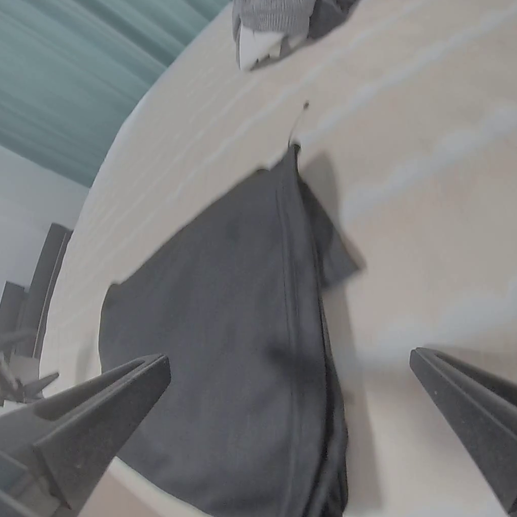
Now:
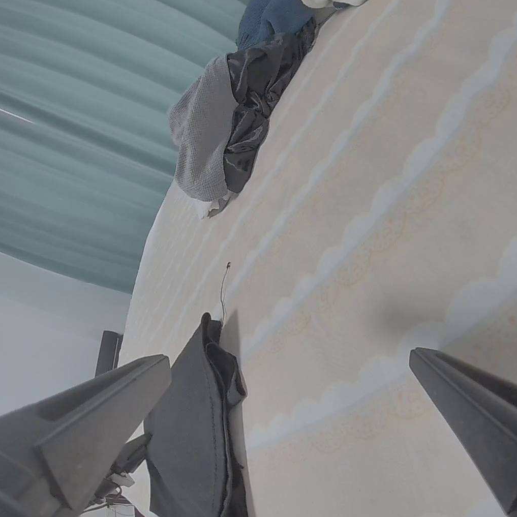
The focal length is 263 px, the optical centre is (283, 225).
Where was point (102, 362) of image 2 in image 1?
[44, 258]
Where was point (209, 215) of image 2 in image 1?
[255, 65]
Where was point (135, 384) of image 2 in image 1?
on the gripper
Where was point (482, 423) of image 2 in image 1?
on the gripper
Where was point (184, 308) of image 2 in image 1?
[192, 172]
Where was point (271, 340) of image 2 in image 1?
[435, 180]
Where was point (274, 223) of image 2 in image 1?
[415, 54]
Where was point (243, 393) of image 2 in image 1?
[358, 266]
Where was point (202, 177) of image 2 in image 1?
[285, 0]
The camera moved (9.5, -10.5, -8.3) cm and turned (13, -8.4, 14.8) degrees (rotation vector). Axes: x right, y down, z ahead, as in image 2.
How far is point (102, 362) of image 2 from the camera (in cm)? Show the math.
In image 1: (44, 258)
Lens distortion: too large to triangulate
Depth ~ 201.3 cm
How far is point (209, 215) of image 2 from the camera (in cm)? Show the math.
In image 1: (255, 65)
Lens distortion: too large to triangulate
Depth ~ 43.8 cm
